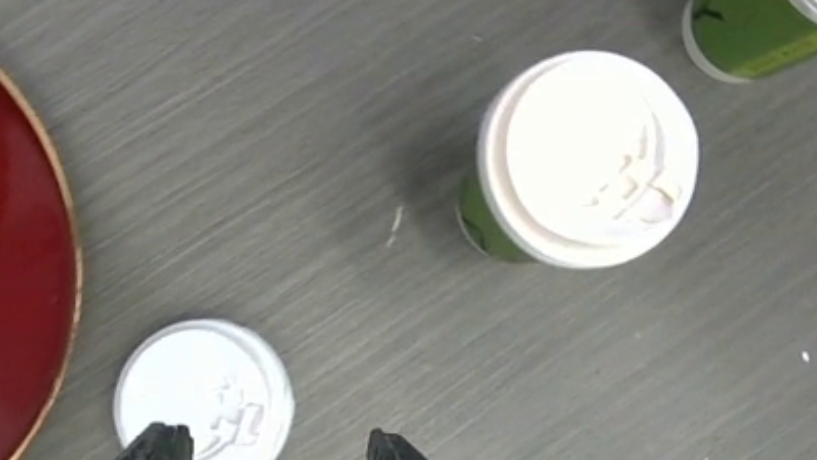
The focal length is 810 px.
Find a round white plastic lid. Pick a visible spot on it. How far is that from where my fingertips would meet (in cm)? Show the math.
Where the fingertips would meet: at (275, 440), depth ~ 14.9 cm
Round white plastic lid: at (207, 377), depth ~ 40.2 cm
Ahead = object depth - fingertip depth = 40.2 - 14.9 = 25.3 cm
Right of the fingertips ~ -4.0 cm
Down from the fingertips ~ -0.1 cm
Total distance = sqrt(ahead**2 + right**2 + down**2) = sqrt(25.3**2 + (-4.0)**2 + (-0.1)**2) = 25.6 cm
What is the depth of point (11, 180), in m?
0.417
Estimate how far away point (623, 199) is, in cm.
32.3
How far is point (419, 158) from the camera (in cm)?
43.6
